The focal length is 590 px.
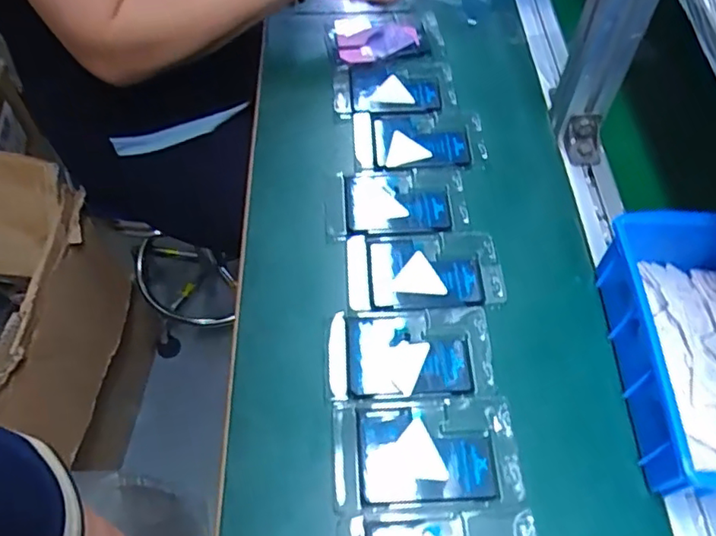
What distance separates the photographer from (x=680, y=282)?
0.456 m

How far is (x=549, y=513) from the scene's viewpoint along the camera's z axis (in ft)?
1.264

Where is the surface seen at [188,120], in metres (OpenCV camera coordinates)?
(-0.216, -0.188, 0.747)

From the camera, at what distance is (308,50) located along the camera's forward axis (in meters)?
0.687

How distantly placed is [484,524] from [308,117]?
443 mm

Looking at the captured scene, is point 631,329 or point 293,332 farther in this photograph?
point 293,332

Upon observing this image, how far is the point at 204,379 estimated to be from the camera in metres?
1.281

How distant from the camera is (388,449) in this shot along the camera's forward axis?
406 millimetres

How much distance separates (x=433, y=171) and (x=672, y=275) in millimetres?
218

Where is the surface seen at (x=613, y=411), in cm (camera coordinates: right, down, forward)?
(18.8, 10.5, 43.1)

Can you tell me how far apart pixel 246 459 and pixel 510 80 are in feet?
1.520

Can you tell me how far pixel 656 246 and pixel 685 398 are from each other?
0.413 ft

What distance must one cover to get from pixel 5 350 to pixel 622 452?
66.8 centimetres

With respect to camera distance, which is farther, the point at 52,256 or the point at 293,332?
the point at 52,256

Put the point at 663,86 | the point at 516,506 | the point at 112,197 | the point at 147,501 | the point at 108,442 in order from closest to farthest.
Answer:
the point at 516,506
the point at 663,86
the point at 147,501
the point at 112,197
the point at 108,442

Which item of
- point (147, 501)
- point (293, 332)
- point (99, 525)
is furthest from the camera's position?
point (147, 501)

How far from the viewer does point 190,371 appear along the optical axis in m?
1.270

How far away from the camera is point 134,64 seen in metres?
0.601

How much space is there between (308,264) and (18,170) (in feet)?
1.876

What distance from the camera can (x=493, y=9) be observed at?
2.199ft

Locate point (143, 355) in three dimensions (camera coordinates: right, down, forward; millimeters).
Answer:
(-423, 173, 1153)

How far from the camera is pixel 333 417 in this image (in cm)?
42.6

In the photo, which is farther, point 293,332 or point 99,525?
point 293,332
